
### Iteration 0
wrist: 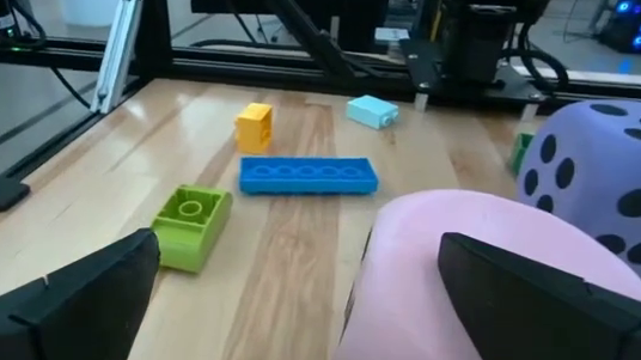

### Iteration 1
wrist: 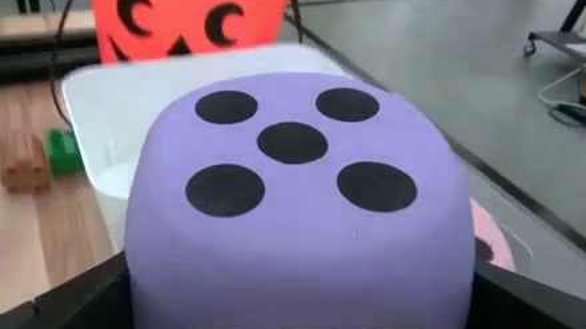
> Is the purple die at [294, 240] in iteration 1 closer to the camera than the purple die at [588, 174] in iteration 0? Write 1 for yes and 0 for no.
1
